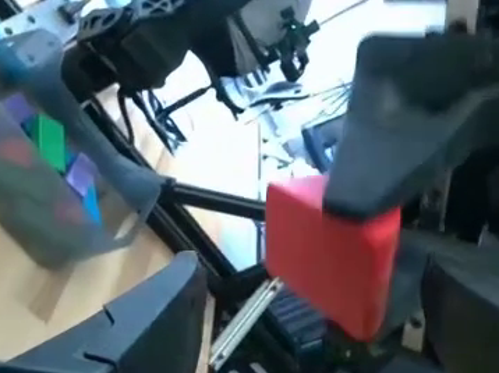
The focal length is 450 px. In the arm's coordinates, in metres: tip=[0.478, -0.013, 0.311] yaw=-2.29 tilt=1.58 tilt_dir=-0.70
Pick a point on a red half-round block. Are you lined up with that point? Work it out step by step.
Red half-round block: at (329, 252)
Going straight down, the gripper lands at: (312, 275)
Gap right in the image ≈ -0.004 m
Gap up in the image ≈ 0.000 m
Image right, in the arm's axes = (cos(yaw), sin(yaw)) = (cos(-2.29), sin(-2.29)) = (-0.659, -0.752)
Image up, in the arm's axes = (-sin(yaw), cos(yaw)) = (0.752, -0.659)
Move = gap right × image right + gap up × image up = -0.004 × (-0.659, -0.752) + 0.000 × (0.752, -0.659) = (0.003, 0.003) m
Target = tip + move = (0.478, -0.013) + (0.003, 0.003) = (0.481, -0.010) m
Length of the move = √(0.003² + 0.003²) = 0.004 m
Lined up (within 0.02 m)? 0.004 < 0.02, so yes
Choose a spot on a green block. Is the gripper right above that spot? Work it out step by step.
Green block: at (48, 131)
Going straight down, the gripper lands at: (312, 275)
Gap right in the image ≈ -0.093 m
Gap up in the image ≈ 0.344 m
Image right, in the arm's axes = (cos(yaw), sin(yaw)) = (cos(-2.29), sin(-2.29)) = (-0.659, -0.752)
Image up, in the arm's axes = (-sin(yaw), cos(yaw)) = (0.752, -0.659)
Move = gap right × image right + gap up × image up = -0.093 × (-0.659, -0.752) + 0.344 × (0.752, -0.659) = (0.320, -0.157) m
Target = tip + move = (0.478, -0.013) + (0.320, -0.157) = (0.798, -0.170) m
Length of the move = √(0.320² + (-0.157)²) = 0.356 m
Lined up (within 0.02 m)? 0.356 ≥ 0.02, so no
